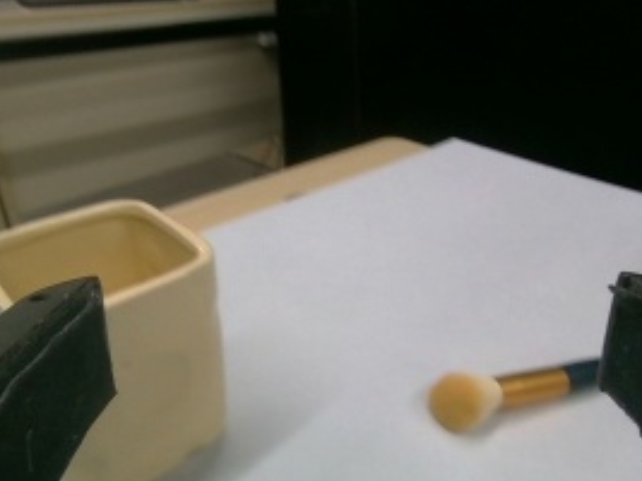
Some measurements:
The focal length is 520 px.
I need to know: is the point at (397, 323) over 30 inches from the camera? Return a boolean.
False
How far is the point at (277, 462) from me, looking through this camera (inches)?
9.9
How long would a straight line from the point at (251, 224) to the point at (140, 92) be (inches)?
49.1
Determine whether the point at (631, 143) is positioned at a distance of less than 80 inches from the camera. Return a boolean.
True
